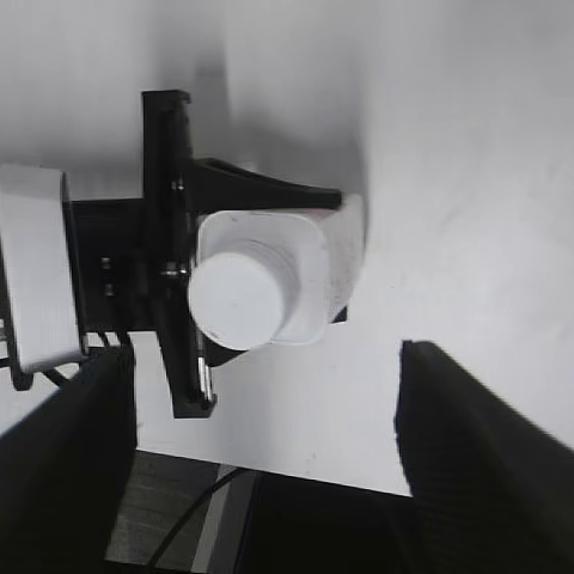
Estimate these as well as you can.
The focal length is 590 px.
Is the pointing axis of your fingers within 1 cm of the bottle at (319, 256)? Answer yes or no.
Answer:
No.
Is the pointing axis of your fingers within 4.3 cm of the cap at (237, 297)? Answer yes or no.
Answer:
Yes.
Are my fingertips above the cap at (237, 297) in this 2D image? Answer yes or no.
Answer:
No.
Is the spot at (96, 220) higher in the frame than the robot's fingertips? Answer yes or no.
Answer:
Yes.
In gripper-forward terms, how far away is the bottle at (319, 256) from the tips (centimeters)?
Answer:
11.0 cm.
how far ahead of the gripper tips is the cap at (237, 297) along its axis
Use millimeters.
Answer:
88 mm.
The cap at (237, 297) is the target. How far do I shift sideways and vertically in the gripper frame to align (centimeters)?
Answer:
0.9 cm to the left; 2.5 cm down.
